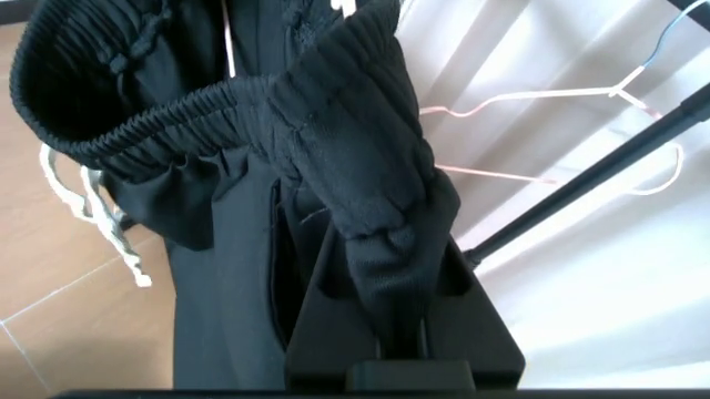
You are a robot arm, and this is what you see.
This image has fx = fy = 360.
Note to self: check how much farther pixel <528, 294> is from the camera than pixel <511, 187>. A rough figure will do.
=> 12 centimetres
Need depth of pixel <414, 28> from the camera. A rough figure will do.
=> 69 centimetres
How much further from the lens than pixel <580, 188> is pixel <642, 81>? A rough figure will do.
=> 11 centimetres
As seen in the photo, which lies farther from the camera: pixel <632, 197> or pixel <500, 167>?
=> pixel <500, 167>
